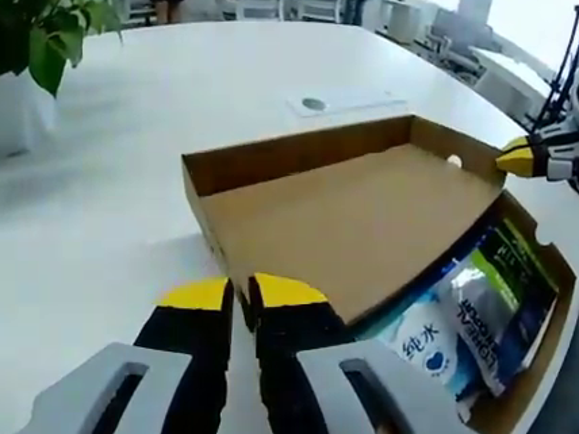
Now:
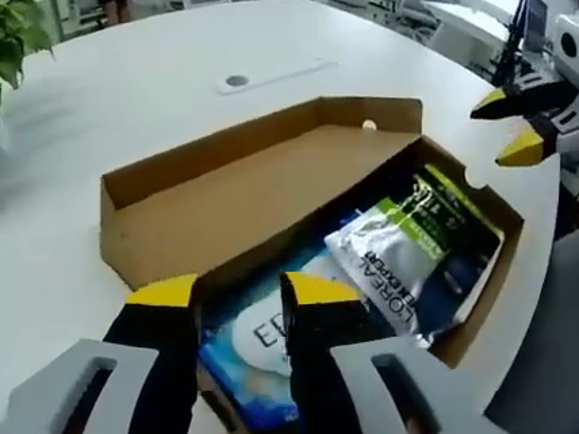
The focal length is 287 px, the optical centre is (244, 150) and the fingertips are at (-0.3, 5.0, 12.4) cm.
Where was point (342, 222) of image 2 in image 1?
[444, 270]
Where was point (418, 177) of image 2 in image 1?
[498, 230]
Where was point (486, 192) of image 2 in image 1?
[550, 249]
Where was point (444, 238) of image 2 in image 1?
[519, 290]
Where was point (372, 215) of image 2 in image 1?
[466, 265]
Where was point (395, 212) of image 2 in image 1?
[483, 263]
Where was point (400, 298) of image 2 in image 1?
[487, 345]
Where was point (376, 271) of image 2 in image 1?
[470, 319]
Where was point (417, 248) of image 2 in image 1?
[500, 298]
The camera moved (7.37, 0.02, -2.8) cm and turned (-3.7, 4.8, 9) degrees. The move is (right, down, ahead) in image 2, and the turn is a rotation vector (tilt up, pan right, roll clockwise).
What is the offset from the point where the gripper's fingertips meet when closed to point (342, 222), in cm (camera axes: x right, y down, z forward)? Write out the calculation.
Same point in image 1: (444, 270)
Lens distortion: too large to triangulate
Estimated depth: about 21.6 cm
Right of the camera: about 7.9 cm
Down from the camera: about 5.8 cm
From the fingertips = (right, down, depth) - fingertips = (7.9, 5.8, 21.6) - (-0.3, 5.0, 12.4) = (8.2, 0.8, 9.2) cm
Would the fingertips close on that exact spot? no
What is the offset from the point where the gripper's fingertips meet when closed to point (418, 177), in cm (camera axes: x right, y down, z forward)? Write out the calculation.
Same point in image 1: (498, 230)
Lens distortion: too large to triangulate
Estimated depth: about 24.7 cm
Right of the camera: about 17.3 cm
Down from the camera: about 2.7 cm
From the fingertips = (right, down, depth) - fingertips = (17.3, 2.7, 24.7) - (-0.3, 5.0, 12.4) = (17.6, -2.3, 12.3) cm
Would the fingertips close on that exact spot? no
